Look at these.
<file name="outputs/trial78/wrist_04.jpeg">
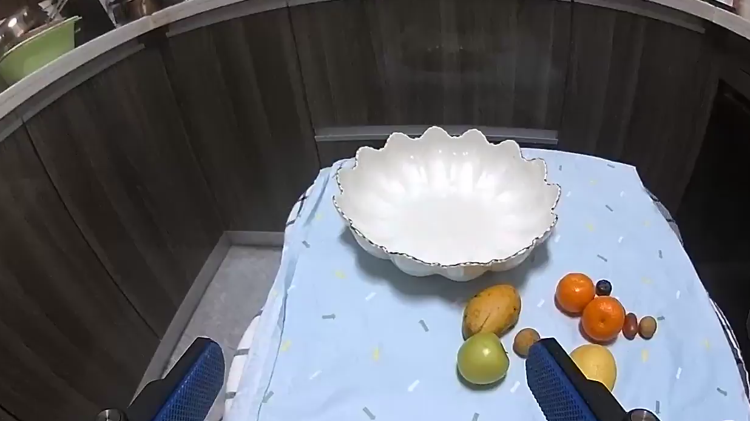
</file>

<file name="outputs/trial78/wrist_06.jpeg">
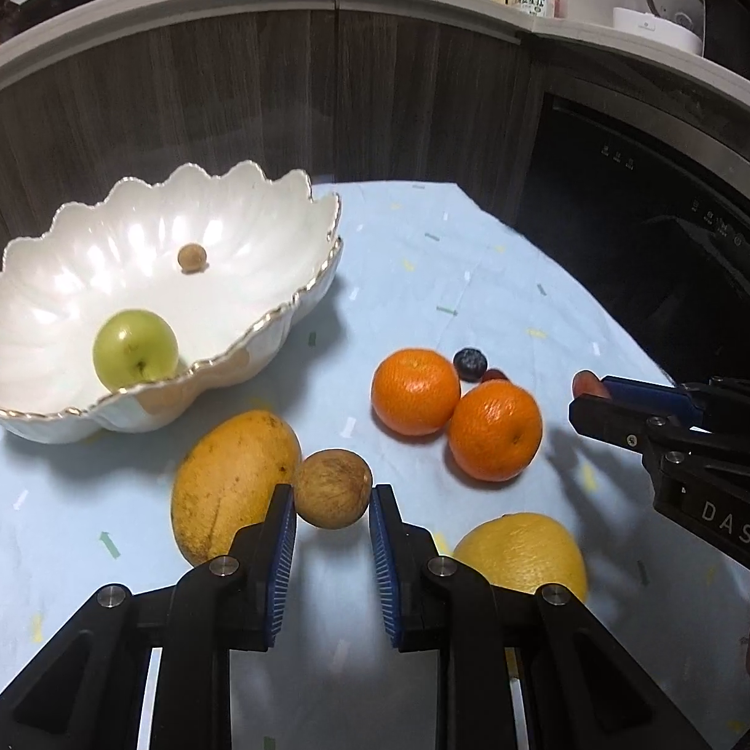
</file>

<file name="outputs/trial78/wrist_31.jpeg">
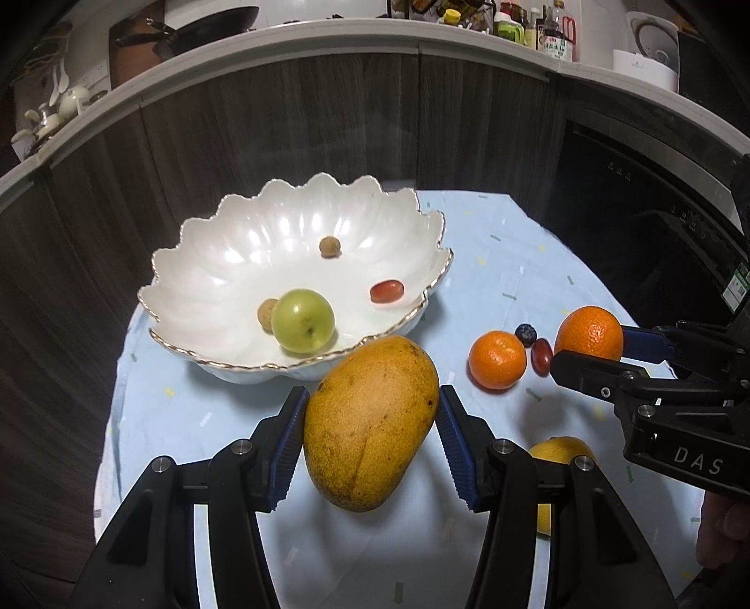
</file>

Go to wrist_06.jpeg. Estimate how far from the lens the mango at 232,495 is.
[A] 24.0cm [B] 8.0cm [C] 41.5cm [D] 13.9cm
[D]

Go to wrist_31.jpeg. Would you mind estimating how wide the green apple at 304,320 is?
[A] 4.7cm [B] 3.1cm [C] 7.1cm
[A]

